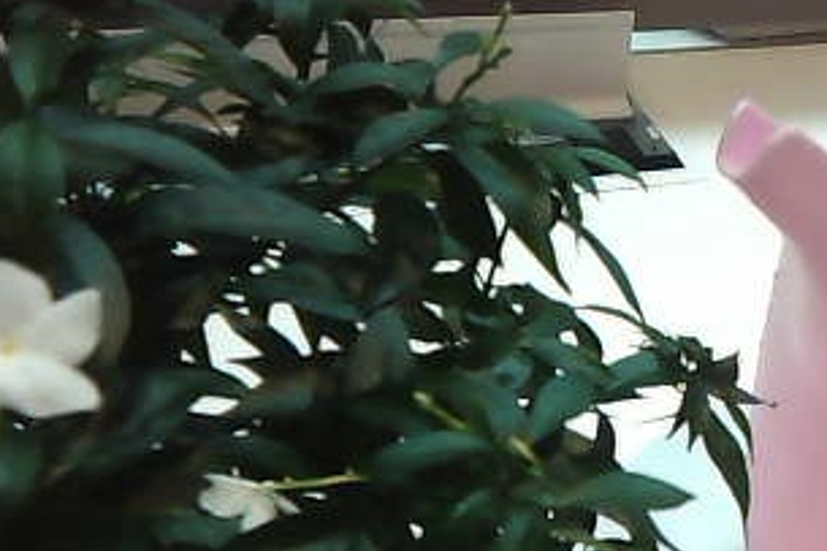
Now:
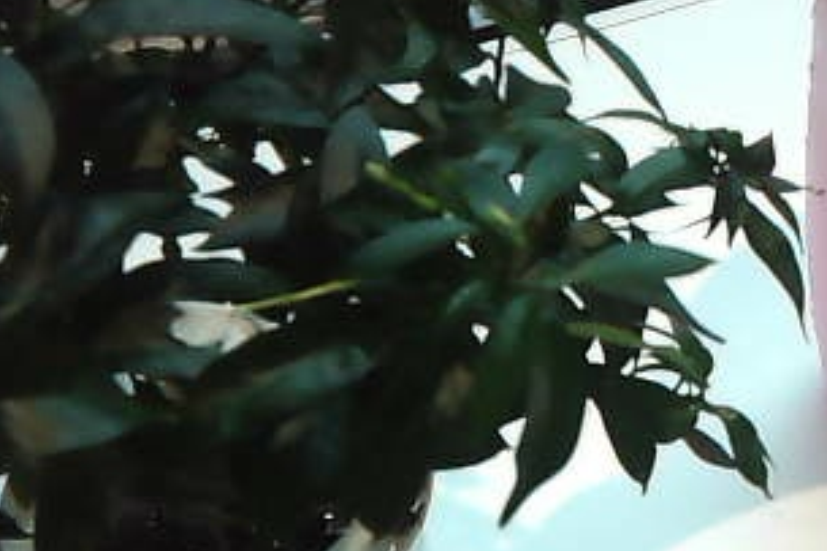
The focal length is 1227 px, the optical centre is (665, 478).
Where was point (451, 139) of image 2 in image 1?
[471, 350]
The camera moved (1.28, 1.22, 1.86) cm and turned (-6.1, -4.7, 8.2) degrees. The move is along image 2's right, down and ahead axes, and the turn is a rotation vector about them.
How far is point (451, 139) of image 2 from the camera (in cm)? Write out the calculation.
Match in image 1: (471, 350)
Lens distortion: small
With the camera's turn undone = (471, 350) rotated by (6.1, 4.7, -8.2) degrees = (545, 241)
Parallax in y = 241 - 139 = 102 px
Pixels from centre = 241 - 478 = -237 px
Depth = (focal length × move down - pixels from centre × move ahead) / parallax = (1227 × 1.22 - (-237) × 1.86) / 102 = (1496.94 - (-440.82)) / 102 = 1937.76 / 102 = 19.0 cm
